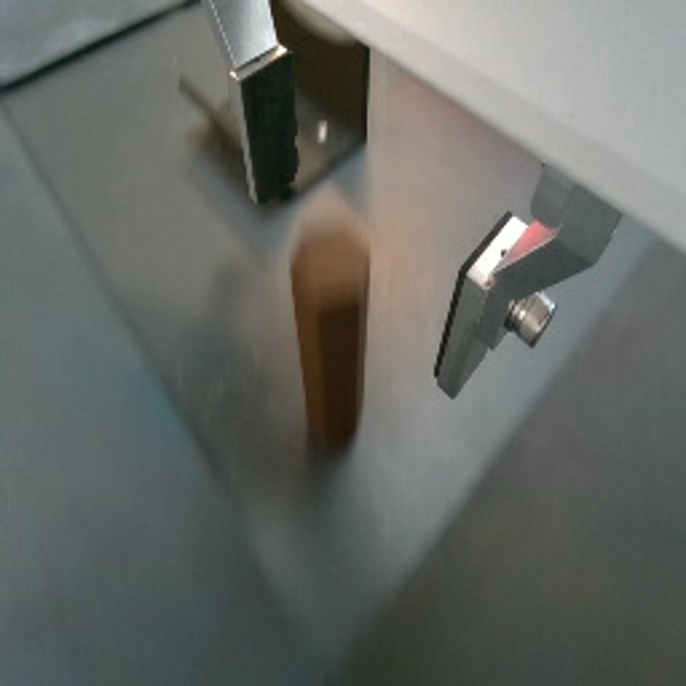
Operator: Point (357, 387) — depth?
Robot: Approximately 20.5 centimeters
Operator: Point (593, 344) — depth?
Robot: Approximately 24.6 centimeters
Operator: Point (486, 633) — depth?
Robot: Approximately 15.4 centimeters
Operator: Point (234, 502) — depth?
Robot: Approximately 22.6 centimeters
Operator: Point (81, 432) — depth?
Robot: Approximately 19.1 centimeters
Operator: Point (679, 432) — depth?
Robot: Approximately 16.6 centimeters
